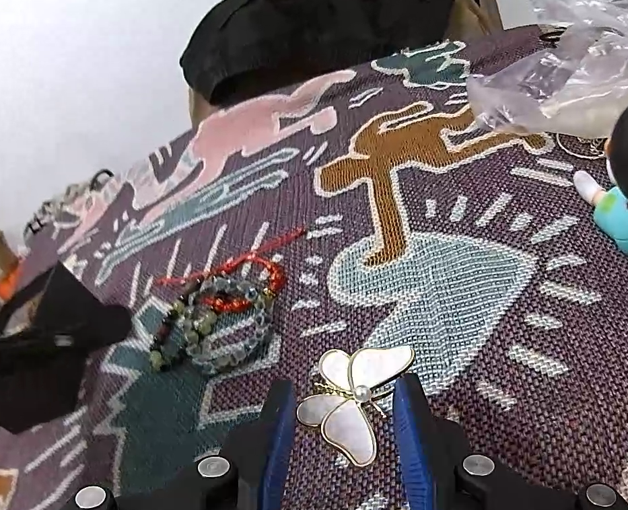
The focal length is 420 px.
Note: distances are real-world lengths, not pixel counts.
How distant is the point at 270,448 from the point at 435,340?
113mm

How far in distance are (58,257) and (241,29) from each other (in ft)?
1.442

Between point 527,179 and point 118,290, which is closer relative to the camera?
point 527,179

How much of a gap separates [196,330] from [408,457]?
191 mm

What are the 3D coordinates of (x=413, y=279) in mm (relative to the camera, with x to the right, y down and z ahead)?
(51, 13, 210)

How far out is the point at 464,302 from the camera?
7.26 inches

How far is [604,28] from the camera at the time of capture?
0.205m

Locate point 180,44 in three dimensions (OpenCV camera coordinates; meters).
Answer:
(-0.560, -0.877, 1.500)

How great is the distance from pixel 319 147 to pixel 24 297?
0.312m

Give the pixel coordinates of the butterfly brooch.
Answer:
[353, 404]

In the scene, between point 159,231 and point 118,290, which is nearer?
point 118,290

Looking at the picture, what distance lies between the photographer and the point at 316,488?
14.9cm

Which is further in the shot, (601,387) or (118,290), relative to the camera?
(118,290)

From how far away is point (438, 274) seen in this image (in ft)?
0.667

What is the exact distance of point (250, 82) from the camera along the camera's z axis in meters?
0.613

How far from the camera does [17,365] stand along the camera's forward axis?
0.120 meters

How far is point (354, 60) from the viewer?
1.854 ft

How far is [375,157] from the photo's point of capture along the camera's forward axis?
310 millimetres

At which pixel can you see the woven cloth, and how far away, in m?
(605, 358), 0.132 m
